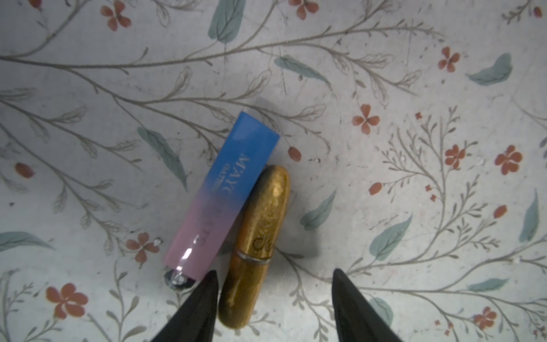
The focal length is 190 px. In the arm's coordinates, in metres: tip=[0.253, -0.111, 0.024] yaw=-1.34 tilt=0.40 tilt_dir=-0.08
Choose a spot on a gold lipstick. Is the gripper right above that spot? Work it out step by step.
Gold lipstick: at (256, 248)
Spot straight below the gripper: (271, 266)
Gap right in the picture ≈ -0.009 m
Gap up in the picture ≈ 0.019 m
Picture right, in the arm's axes = (cos(yaw), sin(yaw)) = (cos(-1.34), sin(-1.34)) = (0.229, -0.973)
Picture up, in the arm's axes = (-sin(yaw), cos(yaw)) = (0.973, 0.229)
Move = gap right × picture right + gap up × picture up = -0.009 × (0.229, -0.973) + 0.019 × (0.973, 0.229) = (0.016, 0.013) m
New position = tip + move = (0.253, -0.111) + (0.016, 0.013) = (0.269, -0.098) m
Length of the move = √(0.016² + 0.013²) = 0.021 m
Lined up (within 0.02 m)? 0.021 ≥ 0.02, so no
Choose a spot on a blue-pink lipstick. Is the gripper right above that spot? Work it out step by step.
Blue-pink lipstick: at (225, 189)
Spot straight below the gripper: (271, 266)
Gap right in the picture ≈ -0.021 m
Gap up in the picture ≈ 0.044 m
Picture right, in the arm's axes = (cos(yaw), sin(yaw)) = (cos(-1.34), sin(-1.34)) = (0.229, -0.973)
Picture up, in the arm's axes = (-sin(yaw), cos(yaw)) = (0.973, 0.229)
Move = gap right × picture right + gap up × picture up = -0.021 × (0.229, -0.973) + 0.044 × (0.973, 0.229) = (0.038, 0.031) m
New position = tip + move = (0.253, -0.111) + (0.038, 0.031) = (0.291, -0.080) m
Length of the move = √(0.038² + 0.031²) = 0.049 m
Lined up (within 0.02 m)? 0.049 ≥ 0.02, so no
